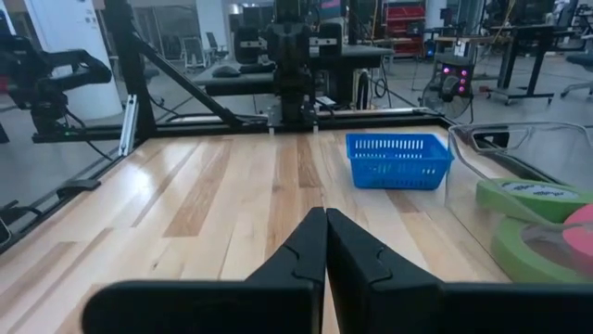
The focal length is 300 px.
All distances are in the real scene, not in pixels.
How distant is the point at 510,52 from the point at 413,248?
4.51 m

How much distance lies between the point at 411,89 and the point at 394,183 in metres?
3.79

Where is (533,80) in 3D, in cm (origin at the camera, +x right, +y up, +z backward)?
(298.5, 111.7, -375.2)

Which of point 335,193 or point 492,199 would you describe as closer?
point 492,199

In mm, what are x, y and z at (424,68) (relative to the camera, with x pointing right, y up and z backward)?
(1885, 1480, -4400)

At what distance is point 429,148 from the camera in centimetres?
52.4

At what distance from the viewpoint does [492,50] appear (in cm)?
416.2

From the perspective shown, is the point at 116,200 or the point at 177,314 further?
the point at 116,200

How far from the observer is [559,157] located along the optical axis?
437 mm

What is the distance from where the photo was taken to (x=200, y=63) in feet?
13.11

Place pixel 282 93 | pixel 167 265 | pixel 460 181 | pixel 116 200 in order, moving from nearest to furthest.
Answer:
1. pixel 167 265
2. pixel 460 181
3. pixel 116 200
4. pixel 282 93

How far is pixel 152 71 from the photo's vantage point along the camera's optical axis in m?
0.72

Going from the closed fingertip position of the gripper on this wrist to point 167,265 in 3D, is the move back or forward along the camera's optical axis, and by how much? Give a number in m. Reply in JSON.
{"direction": "forward", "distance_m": 0.222}

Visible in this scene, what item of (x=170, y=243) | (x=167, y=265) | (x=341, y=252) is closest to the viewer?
(x=341, y=252)

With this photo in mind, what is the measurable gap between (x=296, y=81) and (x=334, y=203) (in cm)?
36.2

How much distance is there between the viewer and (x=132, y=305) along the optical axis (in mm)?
35

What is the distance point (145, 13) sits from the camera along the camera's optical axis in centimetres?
370.5

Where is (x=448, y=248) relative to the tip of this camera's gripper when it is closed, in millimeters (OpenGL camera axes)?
(159, -70, -224)

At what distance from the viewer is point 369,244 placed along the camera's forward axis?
74 millimetres

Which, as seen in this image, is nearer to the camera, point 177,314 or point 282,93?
point 177,314

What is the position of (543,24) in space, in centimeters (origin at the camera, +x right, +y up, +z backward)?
(291.9, 170.5, -352.2)

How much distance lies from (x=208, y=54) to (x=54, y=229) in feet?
13.15

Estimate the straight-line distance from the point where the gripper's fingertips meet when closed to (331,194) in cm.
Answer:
35.5

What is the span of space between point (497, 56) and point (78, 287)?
5235 mm

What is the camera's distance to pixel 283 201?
1.466 ft

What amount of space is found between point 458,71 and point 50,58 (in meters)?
3.88

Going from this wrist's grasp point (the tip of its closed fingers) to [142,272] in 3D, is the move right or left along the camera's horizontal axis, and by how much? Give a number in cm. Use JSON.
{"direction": "left", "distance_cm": 17.8}
